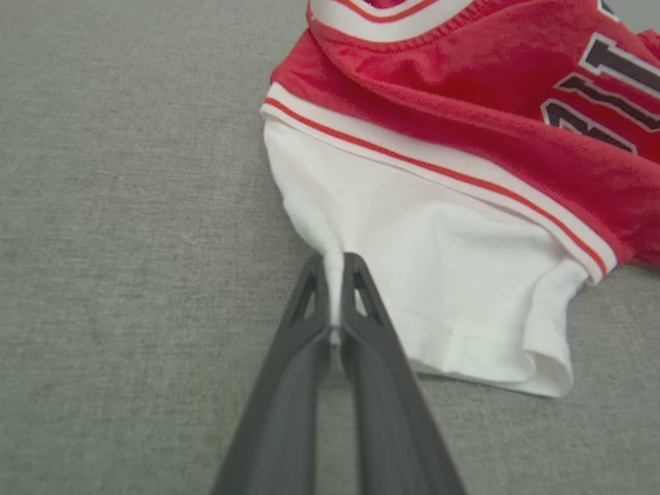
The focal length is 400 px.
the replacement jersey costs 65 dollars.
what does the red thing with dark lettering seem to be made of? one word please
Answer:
fabric
If I'm looking through this camera, how far away is the white sleeve @ [443, 282]?
Answer:
13.8 cm.
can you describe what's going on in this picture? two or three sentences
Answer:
a gripper with two dark grey jaws is pinching the edge of a white sleeve. the sleeve is attached to a red top with white trim and dark, white-outlined lettering, partly out of frame. it's all lying on a plain grey surface.
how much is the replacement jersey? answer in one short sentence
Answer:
it costs 65 dollars.
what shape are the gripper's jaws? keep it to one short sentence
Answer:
they're long and tapered, getting narrower toward the tips.
